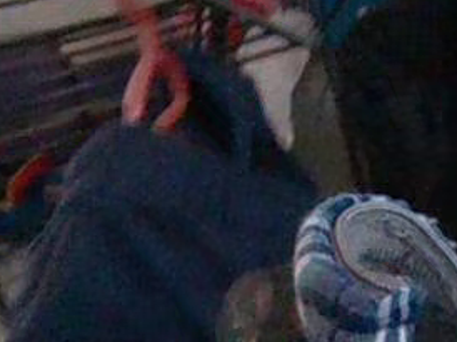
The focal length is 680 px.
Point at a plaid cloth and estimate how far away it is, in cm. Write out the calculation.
Position in the image: (357, 321)
Edges: (308, 339), (424, 303)
Span in pixels = √((424 - 308)² + (339 - 303)²) = 121 px
True span ≈ 1.2 cm
Depth = focal length · true span / span in pixels = 680 · 1.2 / 121 = 6.7 cm
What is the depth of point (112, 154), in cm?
28.7
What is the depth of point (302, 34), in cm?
99.0
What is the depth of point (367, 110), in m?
0.56
